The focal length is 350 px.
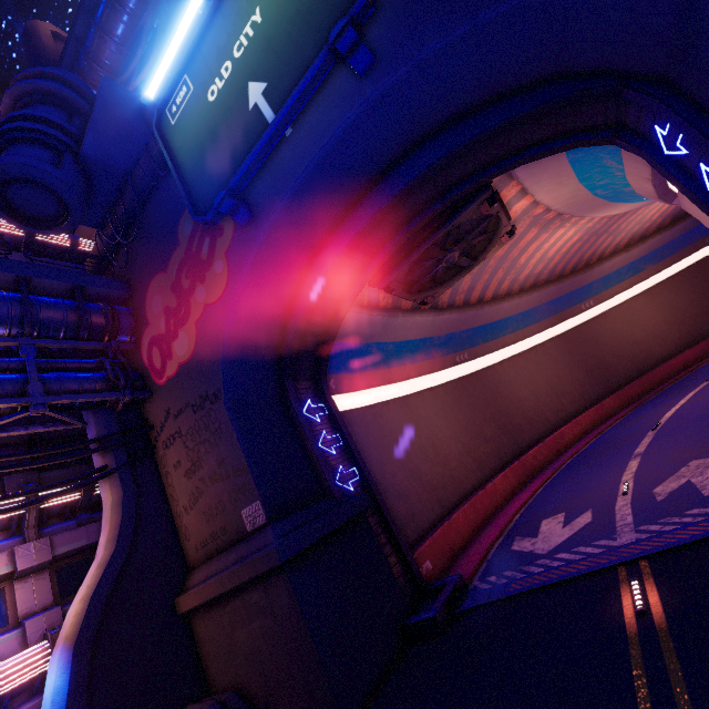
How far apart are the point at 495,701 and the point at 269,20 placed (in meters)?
16.3

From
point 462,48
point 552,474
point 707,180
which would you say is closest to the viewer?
point 462,48

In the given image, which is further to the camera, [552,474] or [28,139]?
[552,474]

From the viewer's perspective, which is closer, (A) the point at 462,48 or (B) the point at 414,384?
(A) the point at 462,48

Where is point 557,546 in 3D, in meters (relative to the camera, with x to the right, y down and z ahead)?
(6.37, 6.02, 11.11)

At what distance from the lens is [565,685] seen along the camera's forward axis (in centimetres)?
593

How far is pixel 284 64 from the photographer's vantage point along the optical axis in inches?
363

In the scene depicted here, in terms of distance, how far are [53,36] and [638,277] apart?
63.4 m

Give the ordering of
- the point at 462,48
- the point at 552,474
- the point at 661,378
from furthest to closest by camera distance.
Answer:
the point at 661,378 > the point at 552,474 > the point at 462,48

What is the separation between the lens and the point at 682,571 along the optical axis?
23.1 feet

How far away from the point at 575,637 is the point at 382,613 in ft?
17.4

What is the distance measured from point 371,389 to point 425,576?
9028 mm

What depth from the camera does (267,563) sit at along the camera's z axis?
895 centimetres

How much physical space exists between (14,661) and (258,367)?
1048 cm

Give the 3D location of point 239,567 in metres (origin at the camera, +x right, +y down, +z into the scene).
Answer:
(-3.08, 5.72, 9.51)

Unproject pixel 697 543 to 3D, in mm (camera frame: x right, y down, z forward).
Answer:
(7371, 4061, 7621)

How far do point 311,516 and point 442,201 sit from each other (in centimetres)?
1120

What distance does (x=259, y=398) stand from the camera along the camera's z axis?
40.6 ft

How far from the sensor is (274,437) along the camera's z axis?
11.9m

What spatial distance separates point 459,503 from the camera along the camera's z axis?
18.1 metres

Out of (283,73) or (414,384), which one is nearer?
(283,73)

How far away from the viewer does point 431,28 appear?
7676 mm

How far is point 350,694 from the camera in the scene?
8.31 m
